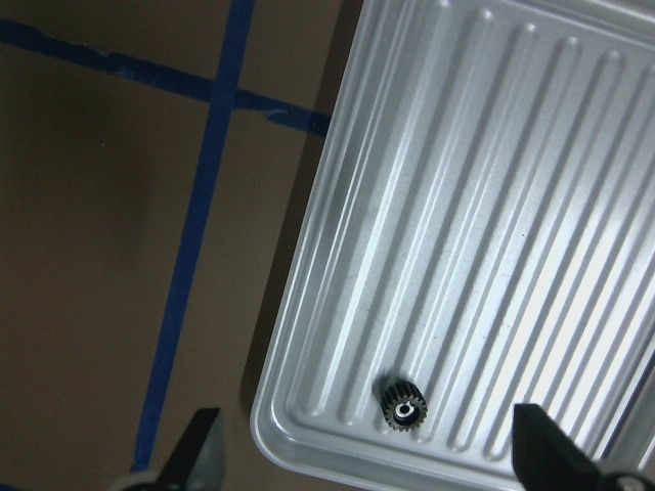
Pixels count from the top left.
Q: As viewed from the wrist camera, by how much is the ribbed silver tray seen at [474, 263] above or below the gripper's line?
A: 41 mm up
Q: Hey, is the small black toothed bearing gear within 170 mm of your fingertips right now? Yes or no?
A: yes
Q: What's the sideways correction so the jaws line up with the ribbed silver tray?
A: 57 mm to the right
